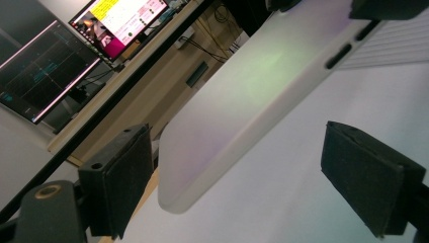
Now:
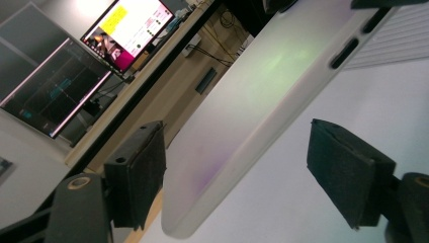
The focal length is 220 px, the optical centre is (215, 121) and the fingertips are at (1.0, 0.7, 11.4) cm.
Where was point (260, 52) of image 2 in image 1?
[259, 48]
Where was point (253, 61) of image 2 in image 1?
[252, 55]
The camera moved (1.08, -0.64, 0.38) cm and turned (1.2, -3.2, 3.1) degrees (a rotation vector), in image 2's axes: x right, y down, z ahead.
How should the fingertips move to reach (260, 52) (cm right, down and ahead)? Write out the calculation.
Same point in image 1: (259, 48)
Lens distortion: small
Without the rotation = (259, 48) rotated by (-1.2, 3.2, -3.1) degrees = (268, 50)
Disparity in x = 268 - 260 = 8 px, too small to triangulate
Estimated depth ~ 12.1 cm
Right of the camera = (x - centre x) * depth / focal length = (260 - 215) * 12.1 / 220 = 2.5 cm
Down from the camera = (y - centre y) * depth / focal length = (52 - 121) * 12.1 / 220 = -3.8 cm
From the fingertips = (right, down, depth) - fingertips = (2.5, -3.8, 12.1) - (1.0, 0.7, 11.4) = (1.5, -4.5, 0.7) cm
Between the fingers? no
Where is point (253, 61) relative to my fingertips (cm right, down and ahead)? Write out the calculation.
Same point in image 1: (252, 55)
Lens distortion: small
Without the rotation = (252, 55) rotated by (-1.2, 3.2, -3.1) degrees = (261, 57)
Disparity in x = 261 - 253 = 8 px, too small to triangulate
Estimated depth ~ 12.2 cm
Right of the camera = (x - centre x) * depth / focal length = (253 - 215) * 12.2 / 220 = 2.1 cm
Down from the camera = (y - centre y) * depth / focal length = (61 - 121) * 12.2 / 220 = -3.3 cm
From the fingertips = (right, down, depth) - fingertips = (2.1, -3.3, 12.2) - (1.0, 0.7, 11.4) = (1.1, -4.0, 0.8) cm
Between the fingers? no
